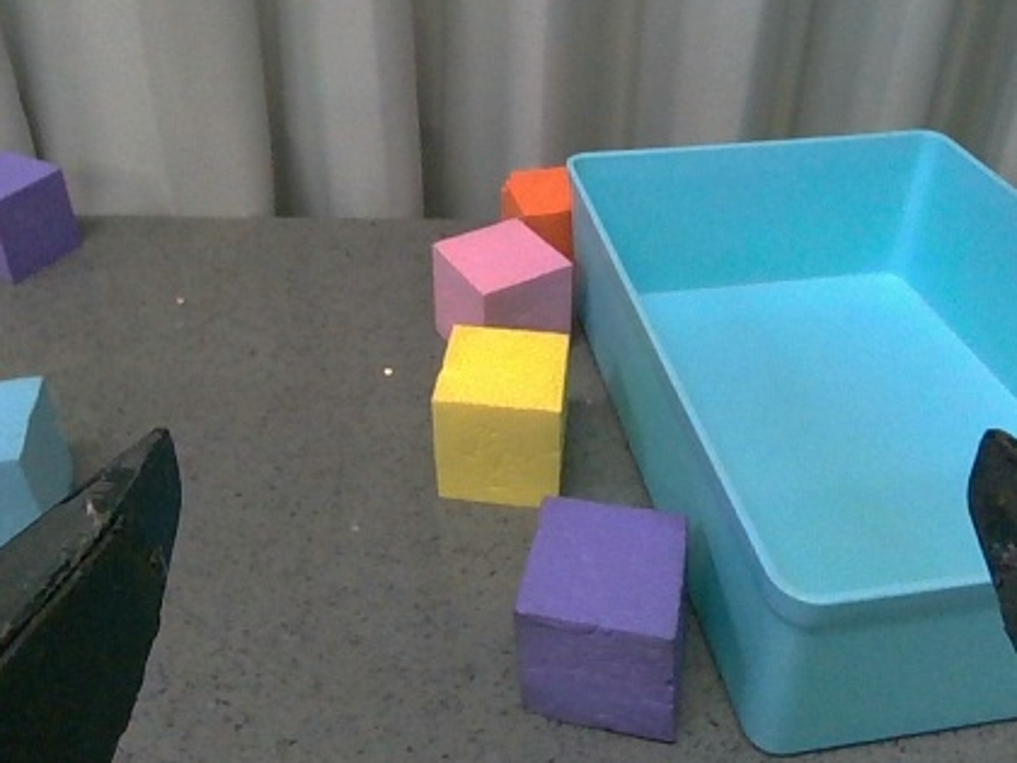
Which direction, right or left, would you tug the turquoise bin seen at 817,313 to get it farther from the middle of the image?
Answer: right
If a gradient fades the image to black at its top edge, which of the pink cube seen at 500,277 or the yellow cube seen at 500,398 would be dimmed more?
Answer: the pink cube
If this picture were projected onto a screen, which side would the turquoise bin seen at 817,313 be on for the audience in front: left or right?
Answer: right
